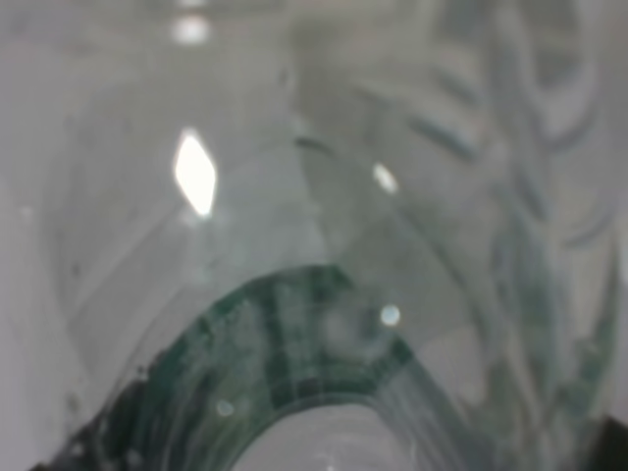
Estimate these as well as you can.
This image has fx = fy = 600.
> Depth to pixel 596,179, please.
Approx. 21.0 cm
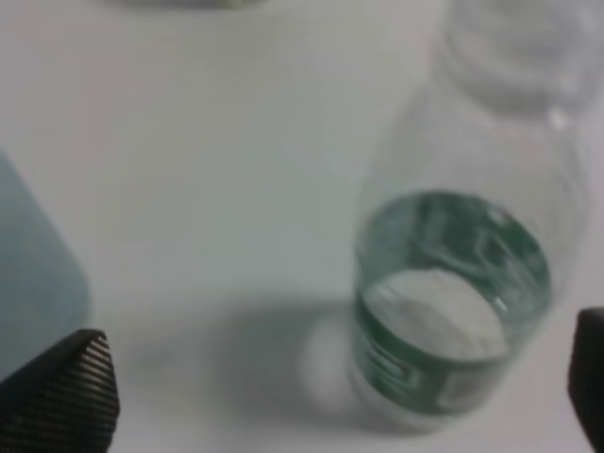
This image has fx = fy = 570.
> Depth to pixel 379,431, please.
Approx. 21.6 cm
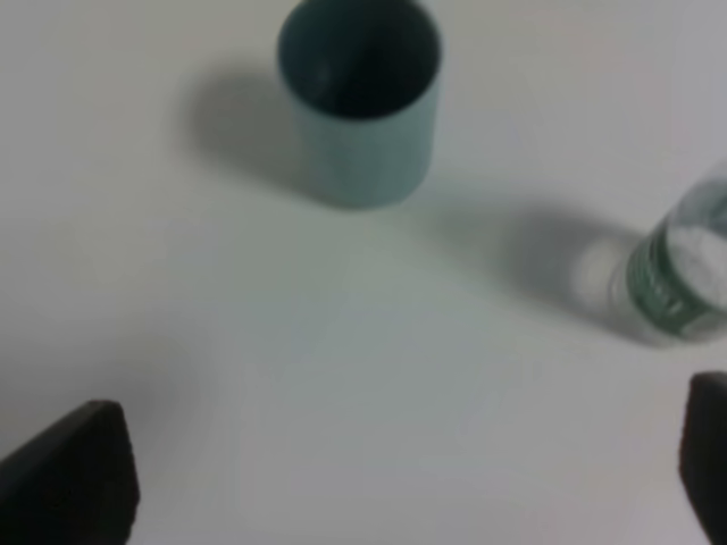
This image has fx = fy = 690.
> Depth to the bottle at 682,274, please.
Approx. 27.0 cm
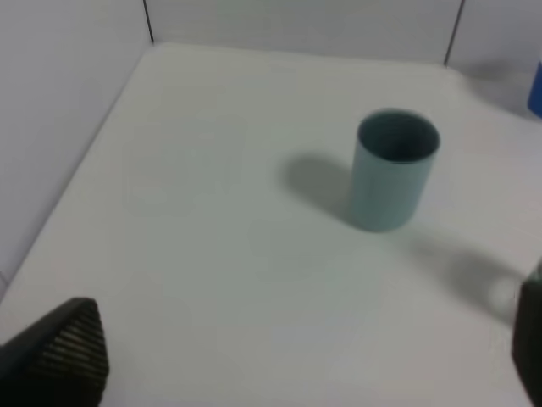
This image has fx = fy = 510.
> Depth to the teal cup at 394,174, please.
Approx. 43.3 cm
